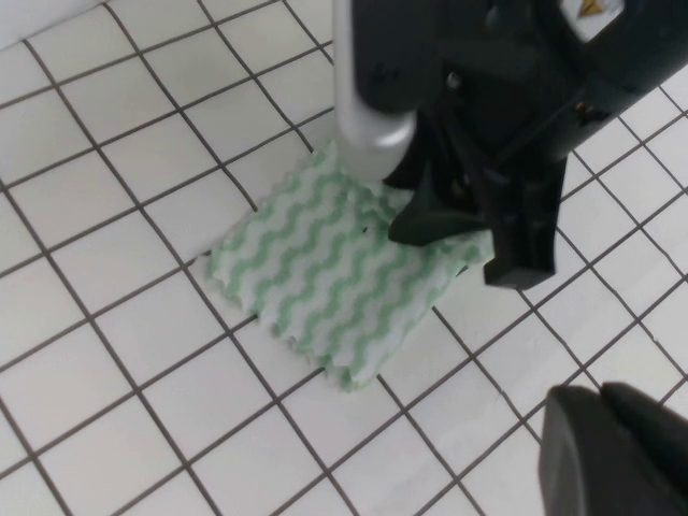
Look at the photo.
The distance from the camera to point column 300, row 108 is 37 cm.
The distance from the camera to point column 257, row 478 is 29 cm.
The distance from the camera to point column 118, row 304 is 31 cm.
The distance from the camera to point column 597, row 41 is 19 cm.
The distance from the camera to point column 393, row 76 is 21 cm.
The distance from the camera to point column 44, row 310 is 30 cm.
